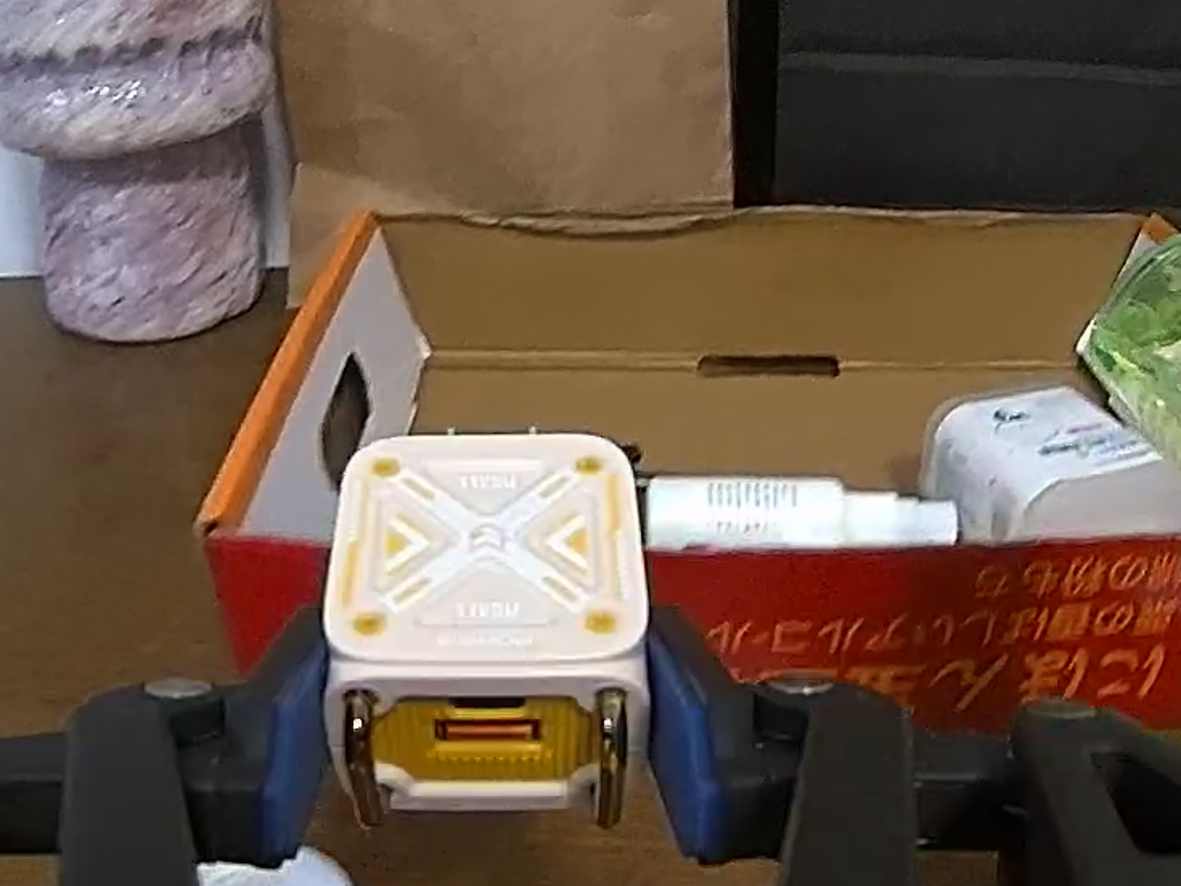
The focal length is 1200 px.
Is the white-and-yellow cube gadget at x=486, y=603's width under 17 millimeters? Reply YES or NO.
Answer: NO
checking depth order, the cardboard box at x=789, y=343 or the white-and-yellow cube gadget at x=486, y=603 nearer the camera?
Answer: the white-and-yellow cube gadget
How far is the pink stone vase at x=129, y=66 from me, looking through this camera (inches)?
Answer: approximately 18.8 inches
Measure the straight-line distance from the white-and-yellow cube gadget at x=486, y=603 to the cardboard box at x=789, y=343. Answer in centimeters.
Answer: approximately 37.5 centimeters
